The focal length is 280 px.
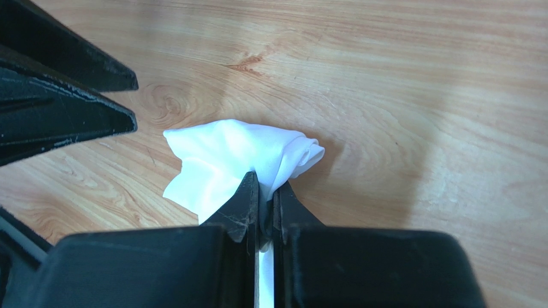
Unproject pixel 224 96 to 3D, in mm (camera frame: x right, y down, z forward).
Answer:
(-29, -35, 173)

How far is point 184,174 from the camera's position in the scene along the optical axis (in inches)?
6.58

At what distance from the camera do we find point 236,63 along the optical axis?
16.8cm

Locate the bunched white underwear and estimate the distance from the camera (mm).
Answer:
[238, 147], 144 mm

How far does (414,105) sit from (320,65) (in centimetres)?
5.0

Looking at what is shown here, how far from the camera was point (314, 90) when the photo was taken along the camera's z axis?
147mm

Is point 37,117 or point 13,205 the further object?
point 13,205

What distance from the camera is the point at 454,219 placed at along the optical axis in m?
0.123

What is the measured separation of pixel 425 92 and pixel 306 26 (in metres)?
0.069

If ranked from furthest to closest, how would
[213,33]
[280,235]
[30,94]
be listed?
[213,33], [30,94], [280,235]

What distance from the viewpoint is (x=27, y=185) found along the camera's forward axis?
0.282 m

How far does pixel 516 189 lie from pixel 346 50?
0.096 m

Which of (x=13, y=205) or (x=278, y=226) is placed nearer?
(x=278, y=226)

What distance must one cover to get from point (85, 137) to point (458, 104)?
0.172 metres

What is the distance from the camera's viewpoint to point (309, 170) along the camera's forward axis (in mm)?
151

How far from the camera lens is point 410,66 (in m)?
0.127

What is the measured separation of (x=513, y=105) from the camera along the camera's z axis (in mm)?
112

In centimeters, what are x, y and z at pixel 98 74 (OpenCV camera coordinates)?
(-9.9, -4.5, 15.7)
